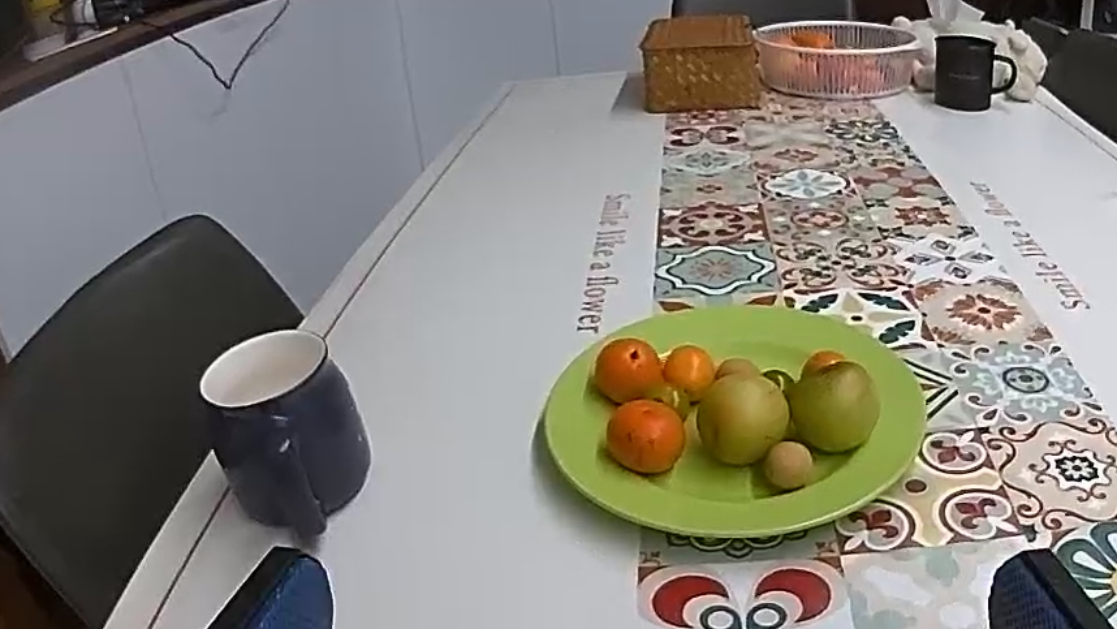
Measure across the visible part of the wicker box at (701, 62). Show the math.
Physical span ≈ 15.3 cm
Edges: (644, 65), (756, 60)
Span in the image = √((756 - 644)² + (65 - 60)²) = 112 px
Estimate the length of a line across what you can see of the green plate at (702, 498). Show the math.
Physical span ≈ 22.0 cm
Edges: (542, 420), (924, 420)
Span in the image = 924 - 542 = 382 px
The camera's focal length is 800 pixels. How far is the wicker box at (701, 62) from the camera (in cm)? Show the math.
Distance from the camera = focal length × physical span / span in the image = 800 × 15.3 / 112 = 109.3 cm
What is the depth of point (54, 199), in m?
0.830
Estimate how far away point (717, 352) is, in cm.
53.2
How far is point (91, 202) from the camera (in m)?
0.905
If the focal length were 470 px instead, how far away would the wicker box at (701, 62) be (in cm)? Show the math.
Distance from the camera = focal length × physical span / span in the image = 470 × 15.3 / 112 = 64.2 cm
